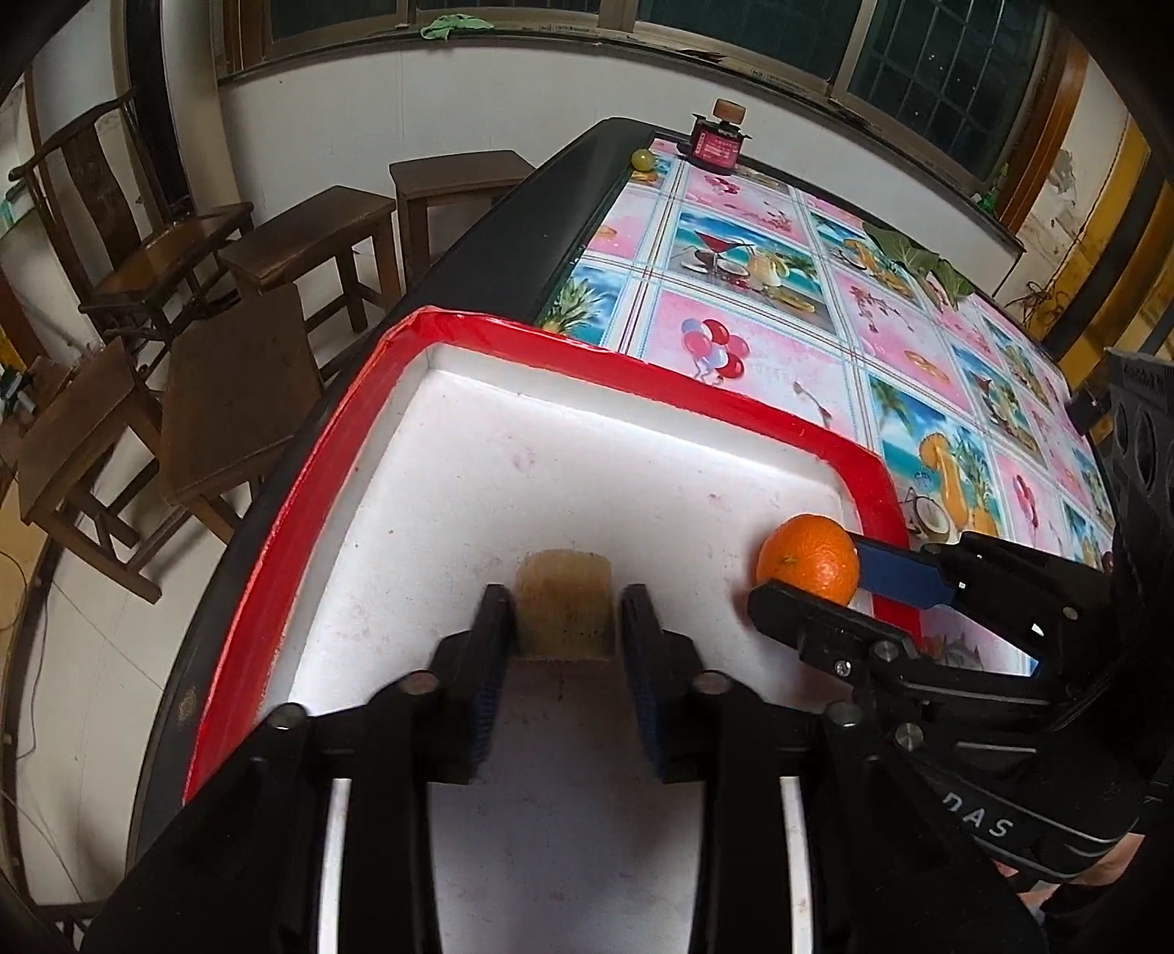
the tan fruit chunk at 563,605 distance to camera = 10.7 centimetres
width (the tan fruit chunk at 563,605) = 2.6 centimetres
